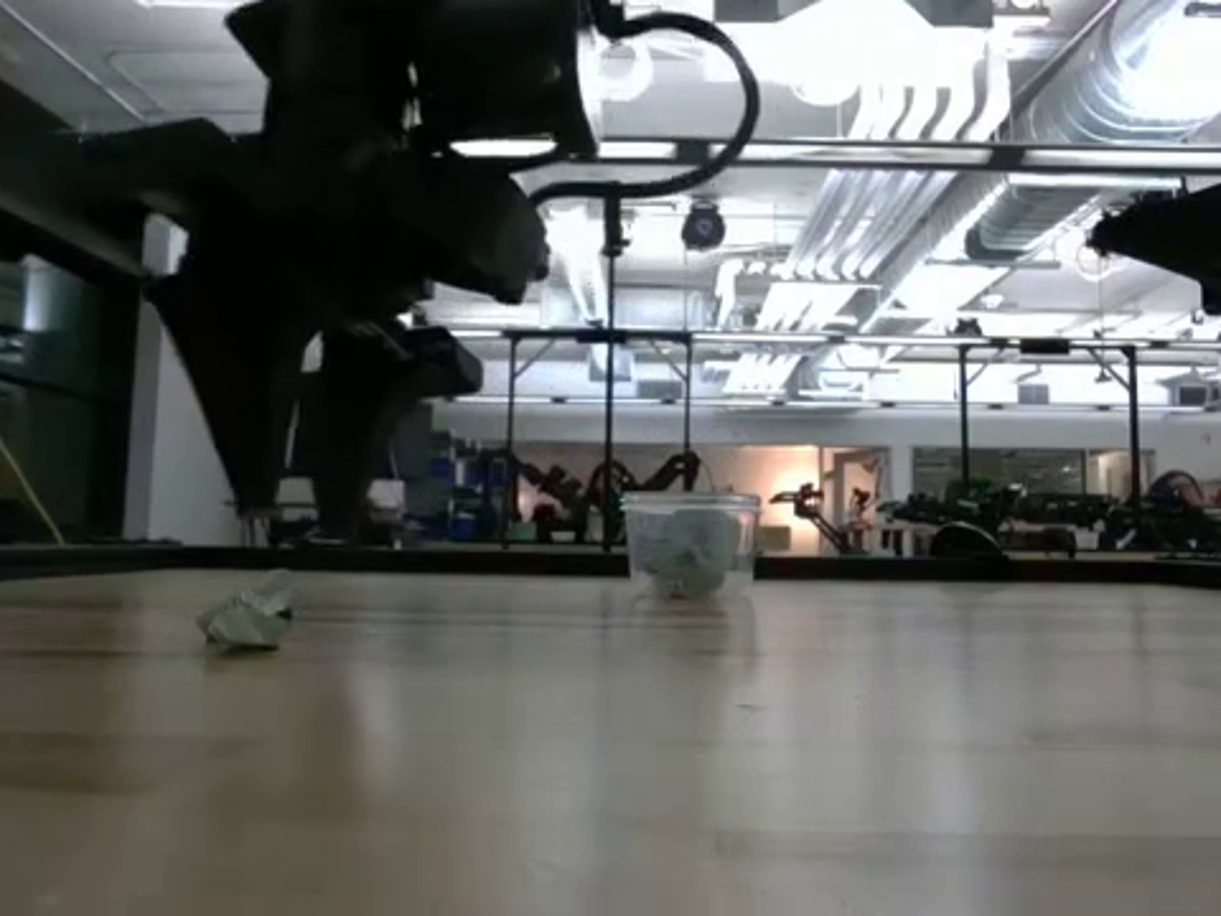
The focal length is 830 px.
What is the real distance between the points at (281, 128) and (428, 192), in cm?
6.8
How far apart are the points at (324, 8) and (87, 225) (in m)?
0.135
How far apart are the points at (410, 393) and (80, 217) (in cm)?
12.8
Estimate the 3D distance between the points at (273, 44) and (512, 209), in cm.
12.7
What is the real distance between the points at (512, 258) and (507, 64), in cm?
7.6
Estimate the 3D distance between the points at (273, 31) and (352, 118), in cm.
6.1
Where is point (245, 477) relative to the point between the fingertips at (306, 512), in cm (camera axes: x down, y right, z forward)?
-1.3, -0.9, -2.6
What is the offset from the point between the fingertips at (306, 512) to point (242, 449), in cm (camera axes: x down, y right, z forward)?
-2.3, -1.0, -2.6
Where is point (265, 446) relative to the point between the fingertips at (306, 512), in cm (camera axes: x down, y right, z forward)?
-2.3, -0.2, -2.8
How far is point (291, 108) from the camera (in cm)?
30.9
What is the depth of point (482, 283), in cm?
32.4
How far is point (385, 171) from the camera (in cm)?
29.9
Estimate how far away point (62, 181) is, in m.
0.235
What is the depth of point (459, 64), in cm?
31.4
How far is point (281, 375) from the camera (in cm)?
27.2
